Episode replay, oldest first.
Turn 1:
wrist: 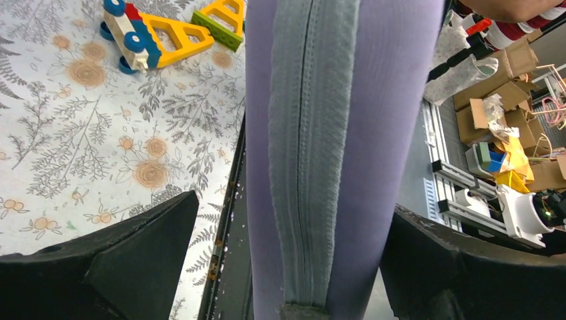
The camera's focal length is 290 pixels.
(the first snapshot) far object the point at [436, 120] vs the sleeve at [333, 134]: the point at [436, 120]
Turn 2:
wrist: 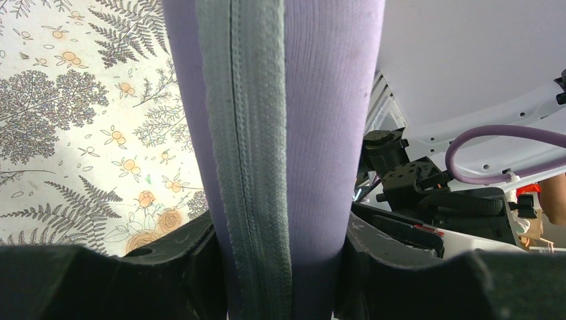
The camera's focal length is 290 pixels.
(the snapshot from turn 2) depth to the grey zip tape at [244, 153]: 6.7 cm
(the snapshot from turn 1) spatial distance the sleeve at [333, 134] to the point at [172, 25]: 51.3 cm
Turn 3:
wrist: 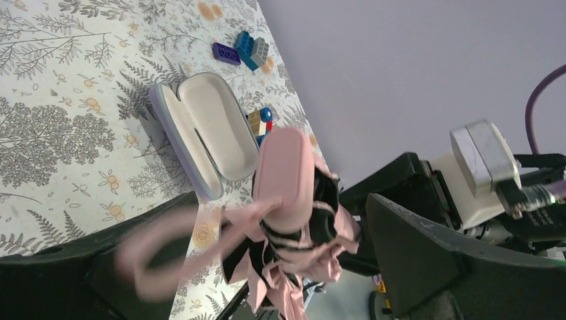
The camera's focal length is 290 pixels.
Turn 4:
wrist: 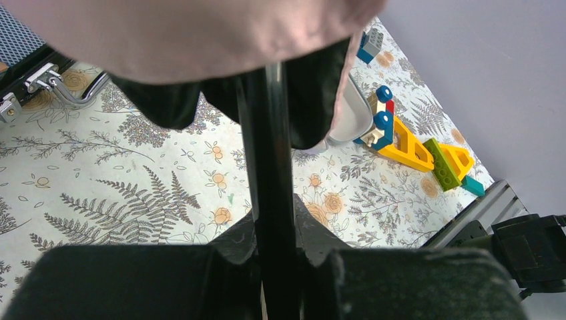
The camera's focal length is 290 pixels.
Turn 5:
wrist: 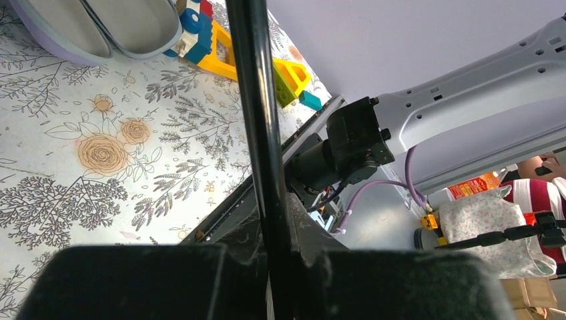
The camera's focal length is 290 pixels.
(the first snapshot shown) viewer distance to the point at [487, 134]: 262.1 cm
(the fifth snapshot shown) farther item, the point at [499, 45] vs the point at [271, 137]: the point at [499, 45]
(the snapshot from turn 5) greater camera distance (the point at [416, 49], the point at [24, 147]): the point at [416, 49]
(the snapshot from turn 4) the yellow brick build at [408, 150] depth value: 48.5 cm
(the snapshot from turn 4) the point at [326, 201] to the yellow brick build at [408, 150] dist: 20.0 cm
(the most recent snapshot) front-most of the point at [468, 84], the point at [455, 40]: the point at [468, 84]
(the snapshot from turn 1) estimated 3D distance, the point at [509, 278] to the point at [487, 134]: 316.4 cm
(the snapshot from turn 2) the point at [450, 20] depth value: 60.3 cm
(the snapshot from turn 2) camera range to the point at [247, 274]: 8.3 cm
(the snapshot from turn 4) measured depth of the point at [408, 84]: 64.2 cm
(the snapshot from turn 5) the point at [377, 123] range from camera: 32.9 cm
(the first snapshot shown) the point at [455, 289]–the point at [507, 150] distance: 325.9 cm
